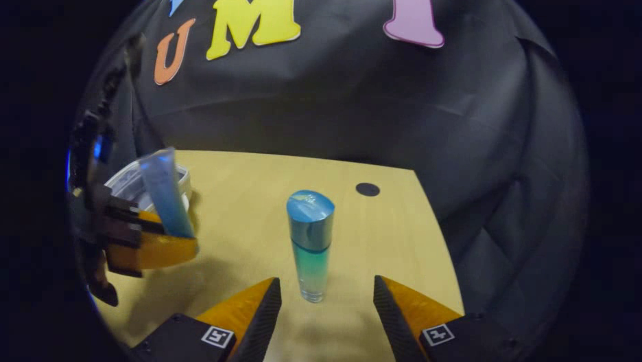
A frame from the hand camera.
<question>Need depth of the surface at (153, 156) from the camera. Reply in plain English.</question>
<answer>I'd estimate 0.159 m.</answer>
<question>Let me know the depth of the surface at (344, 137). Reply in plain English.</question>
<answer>Maybe 0.670 m.</answer>
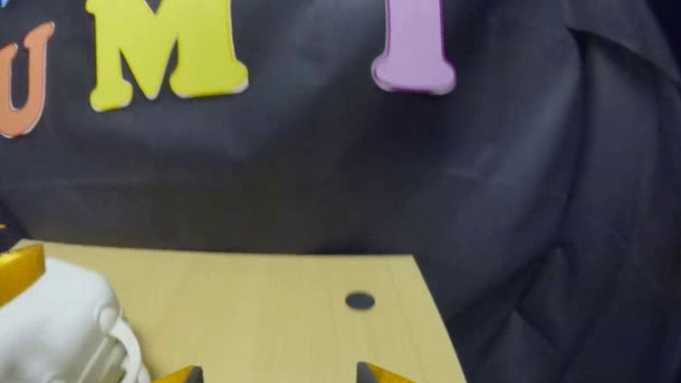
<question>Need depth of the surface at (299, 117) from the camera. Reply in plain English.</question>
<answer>I'd estimate 0.661 m.</answer>
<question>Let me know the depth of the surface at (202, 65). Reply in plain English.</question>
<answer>Maybe 0.623 m.</answer>
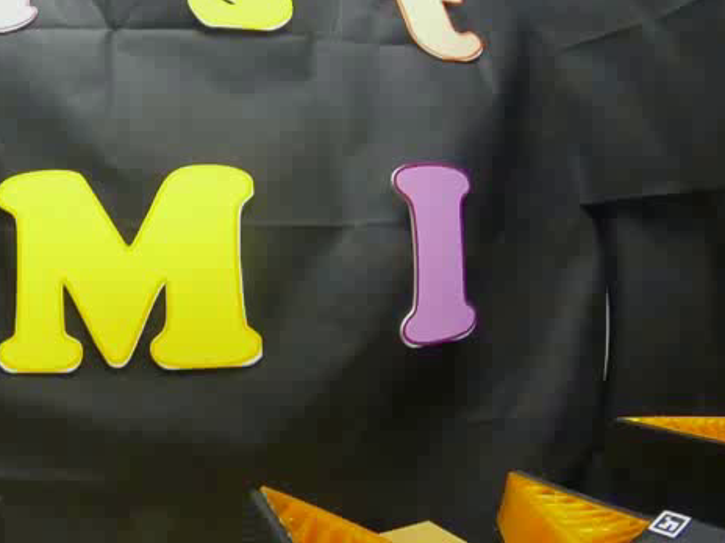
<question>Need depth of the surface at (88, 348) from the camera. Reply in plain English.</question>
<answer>I'd estimate 0.494 m.</answer>
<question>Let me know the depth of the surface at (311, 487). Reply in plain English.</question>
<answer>Maybe 0.611 m.</answer>
